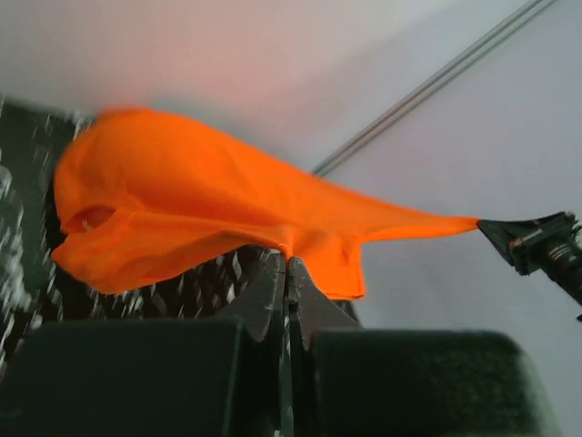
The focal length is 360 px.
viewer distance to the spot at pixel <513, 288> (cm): 75
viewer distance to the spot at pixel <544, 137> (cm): 73
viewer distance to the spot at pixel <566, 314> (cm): 69
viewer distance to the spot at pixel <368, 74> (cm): 75
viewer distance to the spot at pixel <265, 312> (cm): 9
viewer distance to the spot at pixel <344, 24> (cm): 61
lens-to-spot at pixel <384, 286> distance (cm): 93
